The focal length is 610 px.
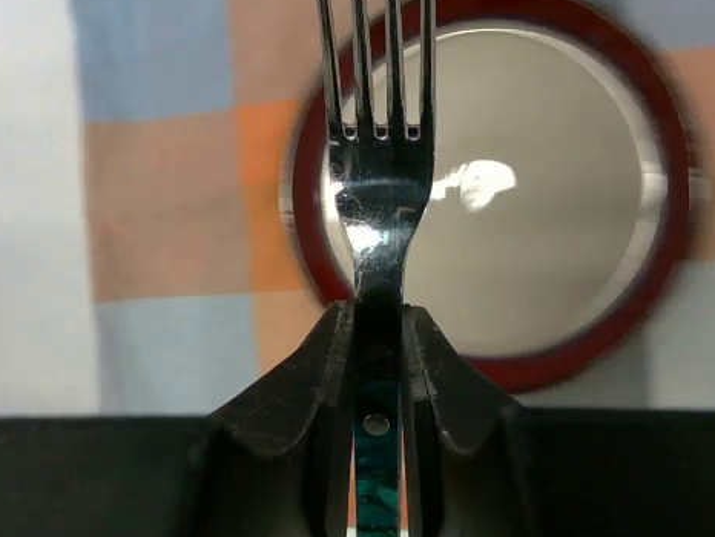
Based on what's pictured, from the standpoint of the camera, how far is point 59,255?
14.31 inches

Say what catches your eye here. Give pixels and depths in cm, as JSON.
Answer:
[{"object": "fork", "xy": [376, 157], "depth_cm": 13.0}, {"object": "plate", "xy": [537, 221], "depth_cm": 30.1}]

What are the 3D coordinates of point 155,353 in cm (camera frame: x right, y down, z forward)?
(-11.5, 4.8, 35.4)

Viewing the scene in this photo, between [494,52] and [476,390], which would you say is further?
[494,52]

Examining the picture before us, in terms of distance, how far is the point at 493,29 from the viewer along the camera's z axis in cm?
29.6

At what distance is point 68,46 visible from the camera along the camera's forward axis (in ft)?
1.148

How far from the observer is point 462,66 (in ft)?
0.989

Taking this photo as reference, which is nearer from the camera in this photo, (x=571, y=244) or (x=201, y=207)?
(x=571, y=244)

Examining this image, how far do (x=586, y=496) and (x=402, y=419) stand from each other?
0.101m

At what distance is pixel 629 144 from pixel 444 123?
9.2 cm

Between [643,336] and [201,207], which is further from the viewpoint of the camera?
[201,207]

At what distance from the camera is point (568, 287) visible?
0.300 metres

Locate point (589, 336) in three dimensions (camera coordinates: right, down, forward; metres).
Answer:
(0.116, 0.034, 0.299)

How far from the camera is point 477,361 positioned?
312 millimetres

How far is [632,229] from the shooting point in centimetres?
29.1

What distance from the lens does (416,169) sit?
0.427 ft

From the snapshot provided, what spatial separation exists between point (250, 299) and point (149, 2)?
17.7 cm

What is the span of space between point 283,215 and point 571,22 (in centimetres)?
17.7
